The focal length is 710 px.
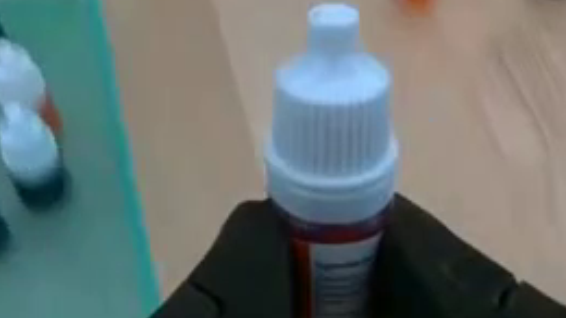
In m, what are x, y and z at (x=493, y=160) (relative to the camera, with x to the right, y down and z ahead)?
(0.081, 0.000, 0.276)

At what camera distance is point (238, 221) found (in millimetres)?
93

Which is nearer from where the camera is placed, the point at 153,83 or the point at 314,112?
the point at 314,112

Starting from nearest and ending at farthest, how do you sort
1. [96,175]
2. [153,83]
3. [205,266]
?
[205,266] < [96,175] < [153,83]

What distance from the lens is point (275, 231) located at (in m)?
0.089

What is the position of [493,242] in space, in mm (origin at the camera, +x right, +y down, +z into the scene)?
(76, 30, 259)

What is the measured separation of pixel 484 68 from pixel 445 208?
70 mm

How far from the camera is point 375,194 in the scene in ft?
0.299

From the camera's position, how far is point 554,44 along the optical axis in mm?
307

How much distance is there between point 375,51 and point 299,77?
8.54 inches

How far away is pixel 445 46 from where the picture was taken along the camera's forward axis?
0.991 feet

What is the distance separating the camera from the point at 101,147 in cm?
26.7

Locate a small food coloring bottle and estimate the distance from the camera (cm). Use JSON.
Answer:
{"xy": [329, 175], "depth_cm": 8.9}

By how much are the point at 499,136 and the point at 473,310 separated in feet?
0.737

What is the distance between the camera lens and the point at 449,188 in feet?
0.883

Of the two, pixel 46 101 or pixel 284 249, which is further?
pixel 46 101

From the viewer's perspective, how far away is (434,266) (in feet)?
0.262
